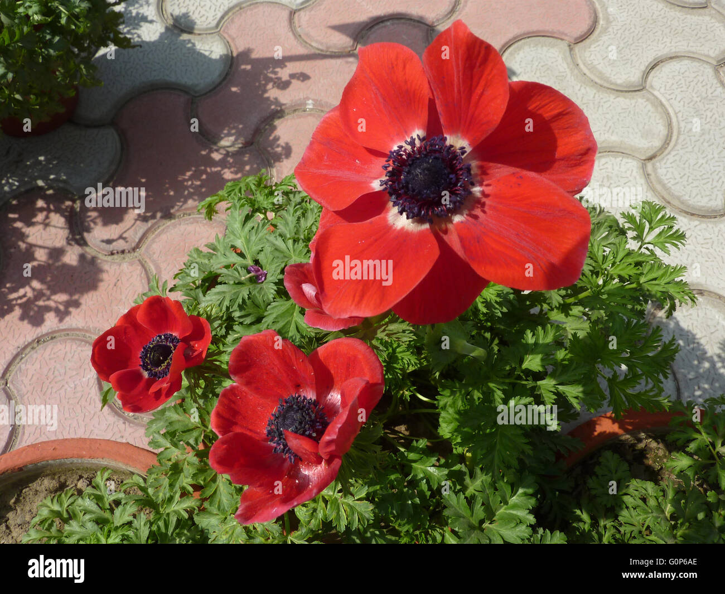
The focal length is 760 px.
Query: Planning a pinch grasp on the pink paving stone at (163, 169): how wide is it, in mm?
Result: 127 mm
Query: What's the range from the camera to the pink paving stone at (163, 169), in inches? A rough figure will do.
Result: 25 in
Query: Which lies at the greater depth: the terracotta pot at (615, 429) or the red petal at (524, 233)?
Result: The terracotta pot
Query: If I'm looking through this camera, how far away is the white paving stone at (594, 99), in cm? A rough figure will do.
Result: 64 cm
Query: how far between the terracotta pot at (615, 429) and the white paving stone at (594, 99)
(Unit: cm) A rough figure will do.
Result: 31 cm
